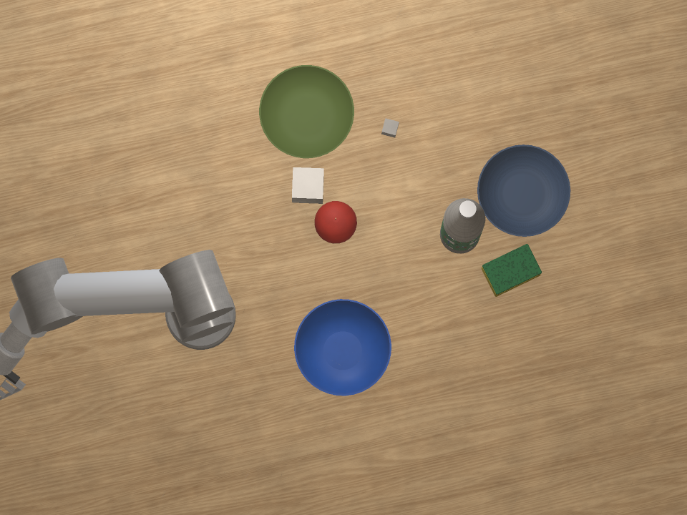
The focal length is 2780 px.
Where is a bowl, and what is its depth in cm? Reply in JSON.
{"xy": [524, 190], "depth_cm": 527.3}
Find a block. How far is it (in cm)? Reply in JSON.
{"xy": [390, 127], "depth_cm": 526.5}
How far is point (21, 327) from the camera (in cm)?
497.9
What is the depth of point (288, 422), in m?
5.213
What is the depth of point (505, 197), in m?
5.271
